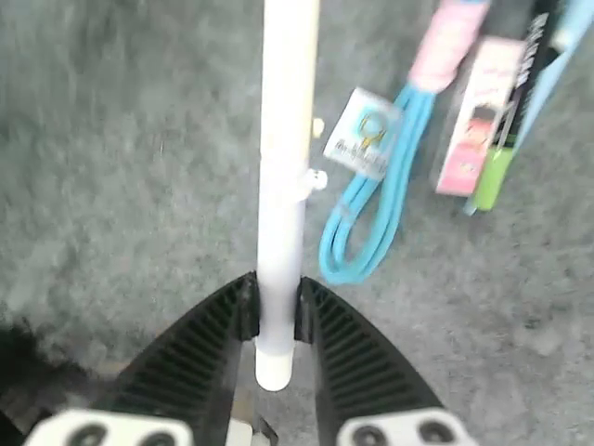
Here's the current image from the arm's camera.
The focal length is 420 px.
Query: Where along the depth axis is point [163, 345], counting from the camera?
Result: The depth of point [163, 345] is 9.6 centimetres.
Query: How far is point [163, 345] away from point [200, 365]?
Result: Point [163, 345] and point [200, 365] sit about 1.1 centimetres from each other.
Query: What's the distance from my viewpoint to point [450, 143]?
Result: Point [450, 143] appears at a camera distance of 16.9 centimetres.
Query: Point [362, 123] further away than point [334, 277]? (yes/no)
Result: no
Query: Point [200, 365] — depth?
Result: The scene depth at point [200, 365] is 9.2 centimetres.
